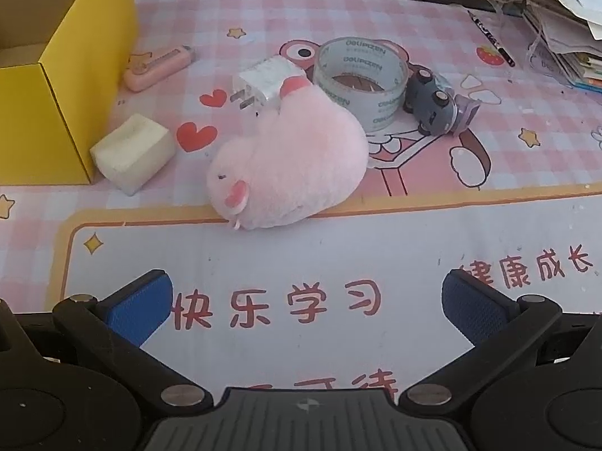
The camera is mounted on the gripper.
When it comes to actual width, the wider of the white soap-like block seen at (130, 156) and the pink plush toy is the pink plush toy.
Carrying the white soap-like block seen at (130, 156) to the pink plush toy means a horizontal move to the right in the frame.
